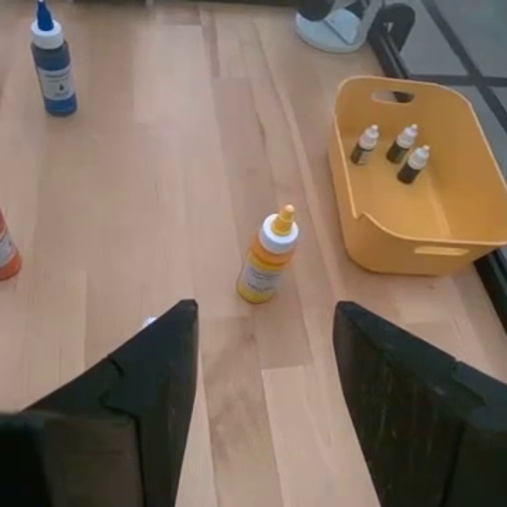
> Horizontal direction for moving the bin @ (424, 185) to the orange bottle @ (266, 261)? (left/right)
left
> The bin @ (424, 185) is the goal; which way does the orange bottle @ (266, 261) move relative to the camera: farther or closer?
farther
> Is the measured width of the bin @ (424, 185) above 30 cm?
nope
